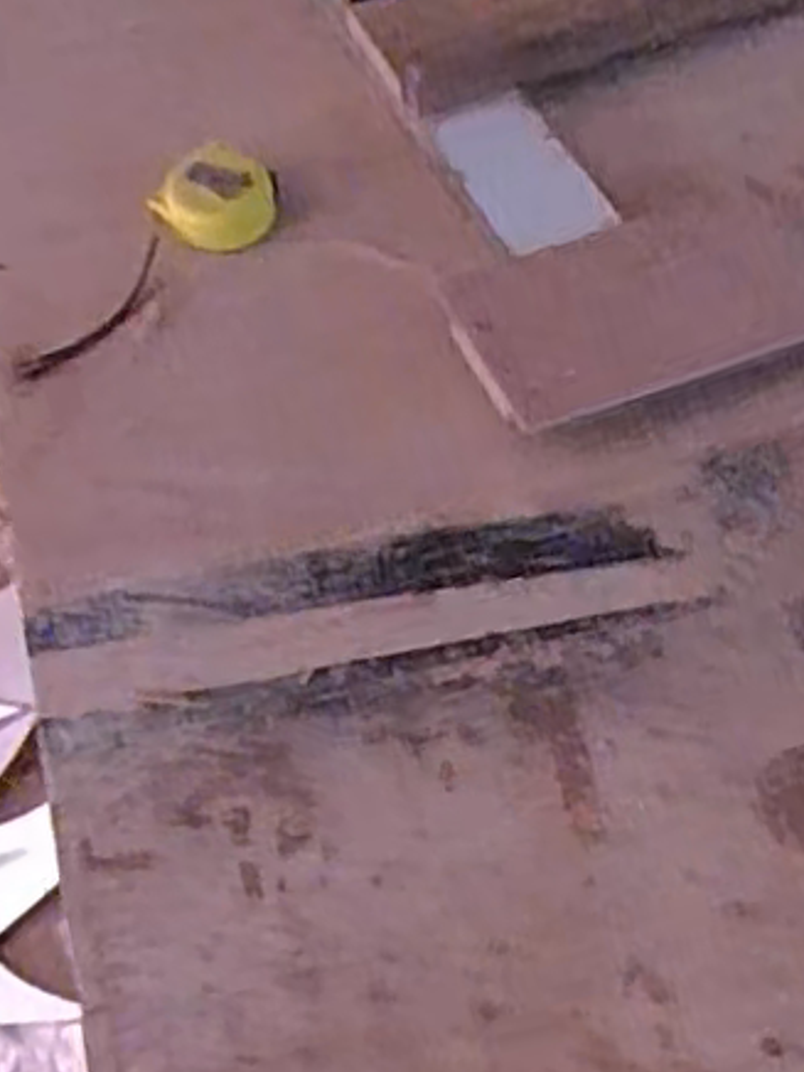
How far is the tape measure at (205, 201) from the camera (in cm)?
89.6
